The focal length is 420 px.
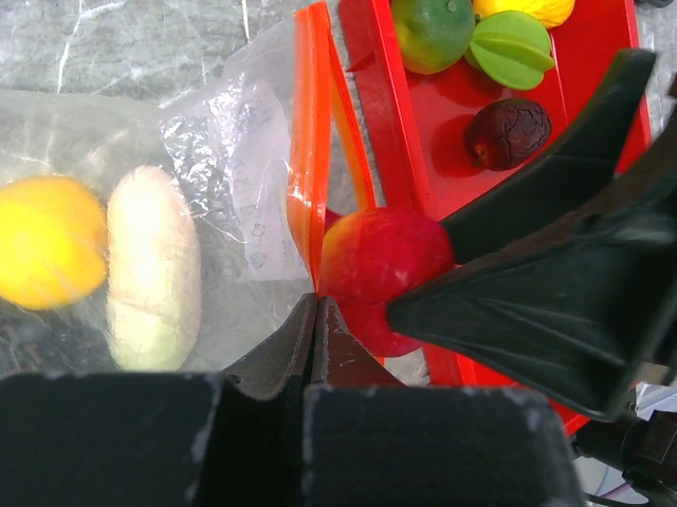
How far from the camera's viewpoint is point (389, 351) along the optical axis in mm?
174

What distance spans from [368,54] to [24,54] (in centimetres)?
22.7

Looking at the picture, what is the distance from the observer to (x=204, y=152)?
0.306 m

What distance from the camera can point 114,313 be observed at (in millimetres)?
240

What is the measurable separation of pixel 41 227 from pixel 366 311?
17.4 centimetres

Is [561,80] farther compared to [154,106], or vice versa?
[561,80]

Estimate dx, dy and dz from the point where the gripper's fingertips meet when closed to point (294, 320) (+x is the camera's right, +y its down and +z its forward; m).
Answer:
(-0.006, 0.000, -0.034)

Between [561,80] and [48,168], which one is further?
[561,80]

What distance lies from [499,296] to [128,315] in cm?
20.1

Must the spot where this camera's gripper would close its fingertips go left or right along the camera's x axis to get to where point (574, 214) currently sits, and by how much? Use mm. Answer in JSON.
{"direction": "right", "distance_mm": 76}

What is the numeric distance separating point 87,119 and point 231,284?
149mm

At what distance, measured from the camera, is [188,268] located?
25.0cm

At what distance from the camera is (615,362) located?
0.408 ft

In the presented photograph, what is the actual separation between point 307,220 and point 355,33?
0.250 metres

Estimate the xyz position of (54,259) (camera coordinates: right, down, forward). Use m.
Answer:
(-0.148, 0.002, 0.214)

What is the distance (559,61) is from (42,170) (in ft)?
1.633

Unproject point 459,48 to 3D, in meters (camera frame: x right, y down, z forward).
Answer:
(0.101, -0.172, 0.338)

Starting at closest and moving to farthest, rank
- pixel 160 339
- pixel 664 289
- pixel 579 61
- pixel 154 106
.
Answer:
pixel 664 289
pixel 160 339
pixel 154 106
pixel 579 61

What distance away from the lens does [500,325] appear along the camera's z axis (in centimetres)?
14.3

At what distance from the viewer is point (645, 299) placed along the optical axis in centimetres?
11.5

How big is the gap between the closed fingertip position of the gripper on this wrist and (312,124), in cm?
6.3

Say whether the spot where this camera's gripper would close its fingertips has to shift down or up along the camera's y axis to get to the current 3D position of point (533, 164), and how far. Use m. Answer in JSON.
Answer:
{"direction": "up", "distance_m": 0.057}

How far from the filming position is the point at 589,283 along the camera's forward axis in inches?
4.90

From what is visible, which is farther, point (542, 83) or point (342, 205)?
point (542, 83)

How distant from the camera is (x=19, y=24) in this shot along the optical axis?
25.6cm

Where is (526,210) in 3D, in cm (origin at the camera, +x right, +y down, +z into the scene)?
(8.4, -2.0, 18.3)

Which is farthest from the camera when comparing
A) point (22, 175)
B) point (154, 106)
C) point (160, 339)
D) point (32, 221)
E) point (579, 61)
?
point (579, 61)
